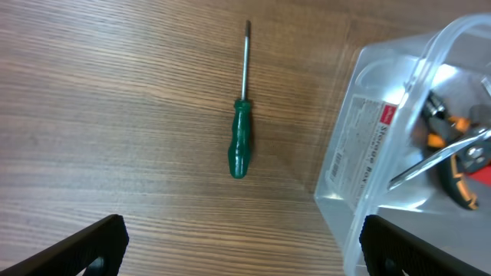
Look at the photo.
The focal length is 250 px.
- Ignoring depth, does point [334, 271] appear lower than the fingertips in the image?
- yes
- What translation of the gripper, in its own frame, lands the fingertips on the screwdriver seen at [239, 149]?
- 0.006 m left / 0.035 m down / 0.125 m forward
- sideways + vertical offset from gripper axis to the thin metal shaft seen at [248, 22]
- 0.002 m right / 0.068 m up
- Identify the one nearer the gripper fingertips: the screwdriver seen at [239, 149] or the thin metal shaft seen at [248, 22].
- the screwdriver
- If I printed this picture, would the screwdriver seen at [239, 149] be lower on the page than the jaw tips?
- no
